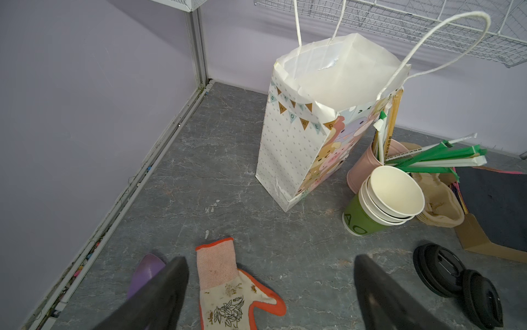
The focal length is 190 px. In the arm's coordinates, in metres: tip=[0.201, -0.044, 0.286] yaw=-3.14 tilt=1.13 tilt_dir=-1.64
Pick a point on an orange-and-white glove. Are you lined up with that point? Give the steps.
Orange-and-white glove: pixel (231, 292)
Going straight down, the gripper lands at: (242, 300)
Offset right in the image ≈ -0.018 m
Offset up in the image ≈ 0.009 m
Image right, in the arm's axes = (cos(yaw), sin(yaw)) = (cos(-3.14), sin(-3.14)) = (-1.000, -0.002)
Image up, in the arm's axes = (-sin(yaw), cos(yaw)) = (0.002, -1.000)
Move = offset right · image right + offset up · image up = -0.018 · (-1.000, -0.002) + 0.009 · (0.002, -1.000) = (0.018, -0.009) m
Goal = tip + move = (0.201, -0.044) + (0.018, -0.009) = (0.219, -0.053) m
Distance to move = √(0.018² + (-0.009)²) = 0.02012 m
Lined up (within 0.02 m)? 0.02012 ≥ 0.02, so no
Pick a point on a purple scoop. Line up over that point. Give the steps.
Purple scoop: pixel (151, 265)
Going straight down, the gripper lands at: (242, 300)
Offset right in the image ≈ -0.158 m
Offset up in the image ≈ 0.045 m
Image right, in the arm's axes = (cos(yaw), sin(yaw)) = (cos(-3.14), sin(-3.14)) = (-1.000, -0.002)
Image up, in the arm's axes = (-sin(yaw), cos(yaw)) = (0.002, -1.000)
Move = offset right · image right + offset up · image up = -0.158 · (-1.000, -0.002) + 0.045 · (0.002, -1.000) = (0.158, -0.045) m
Goal = tip + move = (0.201, -0.044) + (0.158, -0.045) = (0.359, -0.089) m
Distance to move = √(0.158² + (-0.045)²) = 0.164 m
Lined up before moving (within 0.02 m)? 0.164 ≥ 0.02, so no
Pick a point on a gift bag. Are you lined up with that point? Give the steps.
Gift bag: pixel (339, 78)
Going straight down, the gripper lands at: (242, 300)
Offset right in the image ≈ 0.172 m
Offset up in the image ≈ 0.357 m
Image right, in the arm's axes = (cos(yaw), sin(yaw)) = (cos(-3.14), sin(-3.14)) = (-1.000, -0.002)
Image up, in the arm's axes = (-sin(yaw), cos(yaw)) = (0.002, -1.000)
Move = offset right · image right + offset up · image up = 0.172 · (-1.000, -0.002) + 0.357 · (0.002, -1.000) = (-0.171, -0.357) m
Goal = tip + move = (0.201, -0.044) + (-0.171, -0.357) = (0.030, -0.401) m
Distance to move = √((-0.171)² + (-0.357)²) = 0.396 m
Lined up (within 0.02 m)? 0.396 ≥ 0.02, so no
